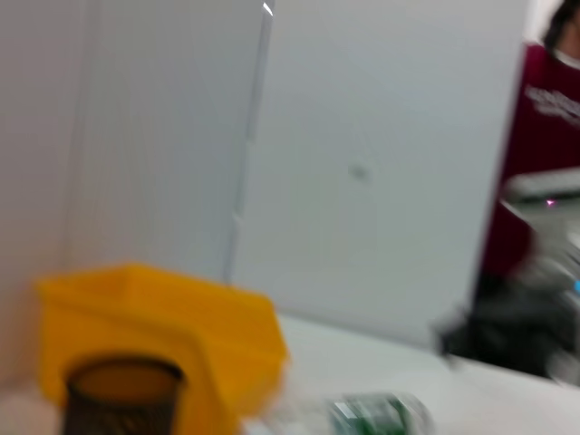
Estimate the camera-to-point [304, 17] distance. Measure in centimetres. 90.1 centimetres
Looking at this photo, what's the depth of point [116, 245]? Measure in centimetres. 70.5 centimetres
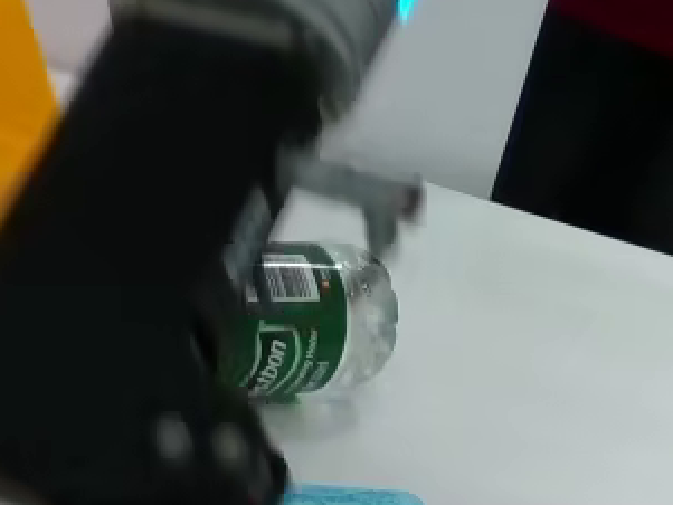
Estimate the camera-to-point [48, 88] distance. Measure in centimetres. 56.1 centimetres
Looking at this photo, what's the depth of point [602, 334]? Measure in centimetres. 69.6 centimetres
